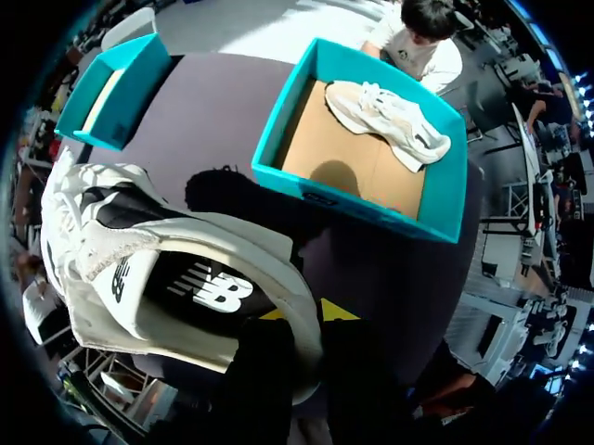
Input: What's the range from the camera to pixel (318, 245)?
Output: 0.387 metres
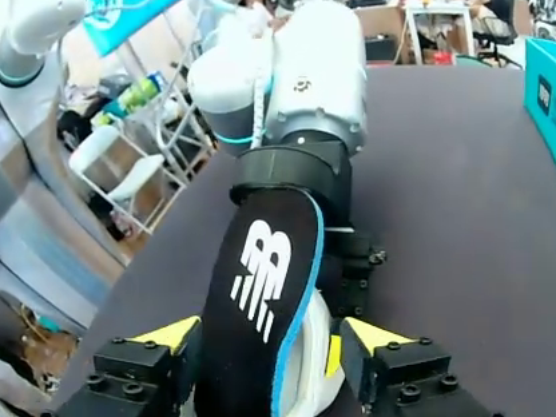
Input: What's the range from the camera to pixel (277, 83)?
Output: 0.252 metres
